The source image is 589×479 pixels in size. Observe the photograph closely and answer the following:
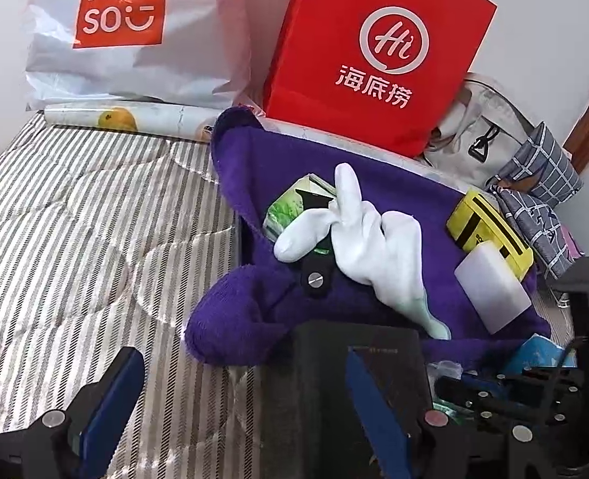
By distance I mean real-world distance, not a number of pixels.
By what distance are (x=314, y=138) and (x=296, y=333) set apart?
0.231m

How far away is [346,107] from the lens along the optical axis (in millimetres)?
377

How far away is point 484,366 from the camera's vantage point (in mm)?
244

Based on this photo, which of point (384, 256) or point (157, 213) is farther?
point (157, 213)

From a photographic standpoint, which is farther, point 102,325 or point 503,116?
point 503,116

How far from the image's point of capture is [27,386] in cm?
12.7

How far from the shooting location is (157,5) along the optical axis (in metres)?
0.212

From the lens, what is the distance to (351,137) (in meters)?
0.407

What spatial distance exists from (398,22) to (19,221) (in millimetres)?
418

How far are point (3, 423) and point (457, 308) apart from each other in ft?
1.224

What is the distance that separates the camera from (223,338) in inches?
6.70

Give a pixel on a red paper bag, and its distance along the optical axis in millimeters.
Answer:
(378, 40), 312 millimeters

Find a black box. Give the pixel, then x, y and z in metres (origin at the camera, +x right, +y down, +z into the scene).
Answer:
[335, 429], at (0.020, 0.079, 0.122)

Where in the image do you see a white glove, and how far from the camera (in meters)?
[372,242], 0.219 meters

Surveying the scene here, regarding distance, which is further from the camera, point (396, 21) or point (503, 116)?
point (503, 116)

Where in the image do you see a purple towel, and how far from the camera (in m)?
[383, 194], 0.350 m

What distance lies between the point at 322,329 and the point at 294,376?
0.088 feet

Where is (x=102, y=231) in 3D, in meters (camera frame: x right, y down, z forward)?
(-0.144, -0.008, 0.216)

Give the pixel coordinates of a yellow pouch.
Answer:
[484,221]

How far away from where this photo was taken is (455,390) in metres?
0.199

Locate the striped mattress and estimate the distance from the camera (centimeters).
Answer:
(63, 269), 18.4 centimeters

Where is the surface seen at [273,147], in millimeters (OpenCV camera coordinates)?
(-18, -87, 302)

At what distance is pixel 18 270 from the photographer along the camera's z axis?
168 mm
